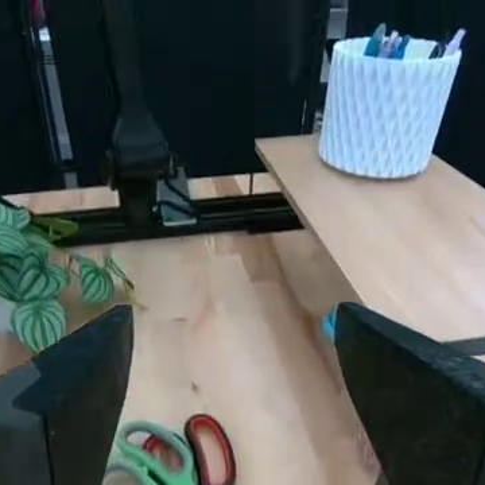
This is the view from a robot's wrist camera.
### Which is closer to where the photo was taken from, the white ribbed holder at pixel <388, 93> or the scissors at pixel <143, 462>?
the scissors

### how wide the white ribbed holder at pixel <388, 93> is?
approx. 4.4 in

